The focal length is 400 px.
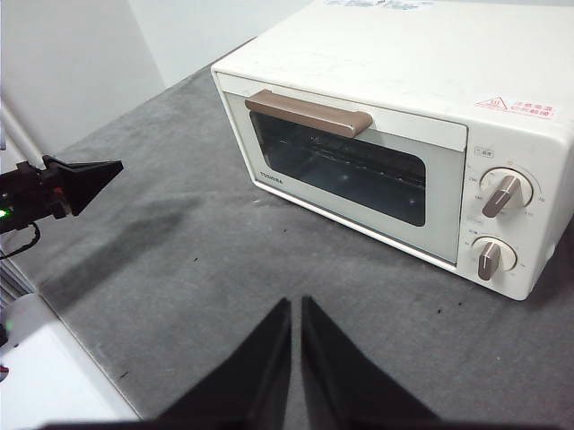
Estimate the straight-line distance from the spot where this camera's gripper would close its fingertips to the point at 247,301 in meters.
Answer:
0.352

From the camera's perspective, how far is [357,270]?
46.2cm

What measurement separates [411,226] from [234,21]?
97.1cm

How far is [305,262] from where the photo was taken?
0.487m

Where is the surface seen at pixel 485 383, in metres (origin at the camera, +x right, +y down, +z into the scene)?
(0.164, 0.146, 0.349)

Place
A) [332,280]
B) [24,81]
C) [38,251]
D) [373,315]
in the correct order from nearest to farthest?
[373,315] < [332,280] < [38,251] < [24,81]

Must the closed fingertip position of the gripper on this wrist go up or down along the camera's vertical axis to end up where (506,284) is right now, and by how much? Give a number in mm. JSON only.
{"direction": "down", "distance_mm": 33}

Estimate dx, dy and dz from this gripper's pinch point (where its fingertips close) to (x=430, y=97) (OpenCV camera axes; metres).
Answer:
(0.105, -0.120, 0.191)

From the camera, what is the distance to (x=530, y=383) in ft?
1.119

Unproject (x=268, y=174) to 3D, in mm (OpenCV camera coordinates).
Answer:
(-35, -54, 547)

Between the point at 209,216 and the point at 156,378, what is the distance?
237 millimetres

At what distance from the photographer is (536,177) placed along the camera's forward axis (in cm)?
27.6

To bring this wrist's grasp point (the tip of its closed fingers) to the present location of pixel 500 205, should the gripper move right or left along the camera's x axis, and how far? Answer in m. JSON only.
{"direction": "right", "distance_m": 0.145}

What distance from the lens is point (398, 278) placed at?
1.455ft

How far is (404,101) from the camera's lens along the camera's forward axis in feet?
1.045

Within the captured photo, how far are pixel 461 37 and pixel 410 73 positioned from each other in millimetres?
76

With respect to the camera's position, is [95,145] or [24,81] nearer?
[95,145]

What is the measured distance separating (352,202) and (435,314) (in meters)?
0.146

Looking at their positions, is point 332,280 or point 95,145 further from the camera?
point 95,145

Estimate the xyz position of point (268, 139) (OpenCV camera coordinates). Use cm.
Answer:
(-3.3, -9.5, 51.5)

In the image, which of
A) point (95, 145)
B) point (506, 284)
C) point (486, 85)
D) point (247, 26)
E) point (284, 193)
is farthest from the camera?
point (247, 26)

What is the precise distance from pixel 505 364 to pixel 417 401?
1.126 ft

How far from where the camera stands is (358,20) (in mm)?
462

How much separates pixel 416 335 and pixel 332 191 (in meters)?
0.182

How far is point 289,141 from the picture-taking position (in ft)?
1.661

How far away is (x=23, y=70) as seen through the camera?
131.7cm
